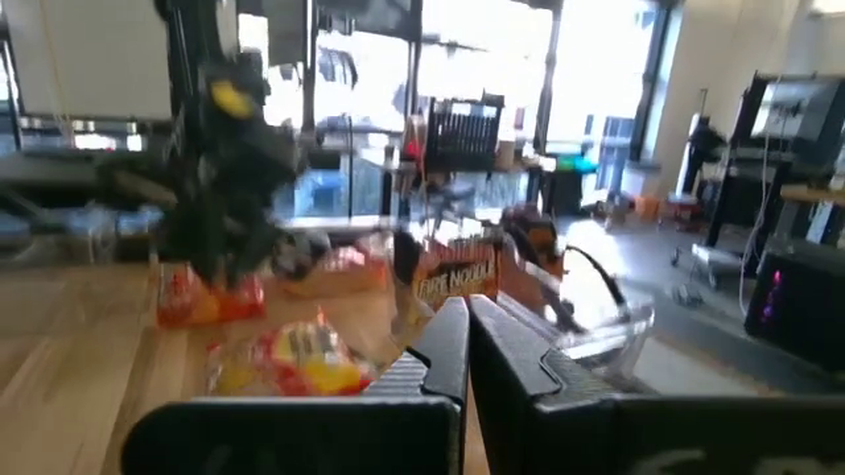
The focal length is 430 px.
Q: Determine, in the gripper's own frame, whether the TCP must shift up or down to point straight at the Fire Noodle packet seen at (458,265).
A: Move the gripper down.
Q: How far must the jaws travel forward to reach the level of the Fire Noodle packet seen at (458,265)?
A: Something like 359 millimeters.
